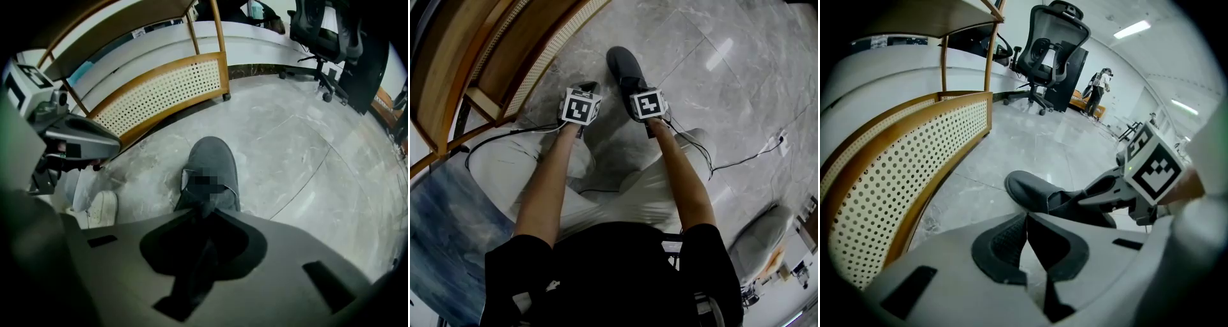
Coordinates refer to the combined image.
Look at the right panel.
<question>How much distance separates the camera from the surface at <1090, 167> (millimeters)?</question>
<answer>approx. 467 millimeters</answer>
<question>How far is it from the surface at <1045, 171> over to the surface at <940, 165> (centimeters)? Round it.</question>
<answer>approx. 32 centimeters</answer>
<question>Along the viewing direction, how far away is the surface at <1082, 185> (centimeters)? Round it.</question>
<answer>approx. 36 centimeters</answer>
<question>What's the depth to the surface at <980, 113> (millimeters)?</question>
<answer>approx. 278 millimeters</answer>
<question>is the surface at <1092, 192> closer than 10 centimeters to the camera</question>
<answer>no</answer>
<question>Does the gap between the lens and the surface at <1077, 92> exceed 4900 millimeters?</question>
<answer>no</answer>
